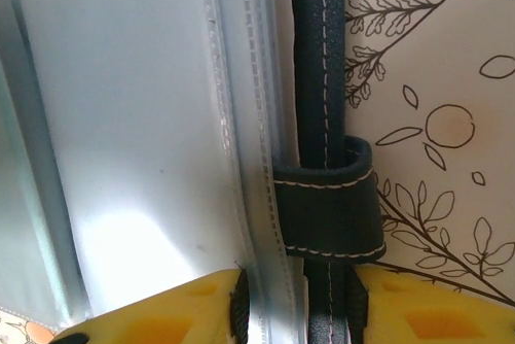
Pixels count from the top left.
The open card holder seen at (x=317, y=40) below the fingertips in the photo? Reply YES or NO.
NO
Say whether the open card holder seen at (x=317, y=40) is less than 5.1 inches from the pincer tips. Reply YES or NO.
YES
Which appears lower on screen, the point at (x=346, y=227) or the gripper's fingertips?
the gripper's fingertips
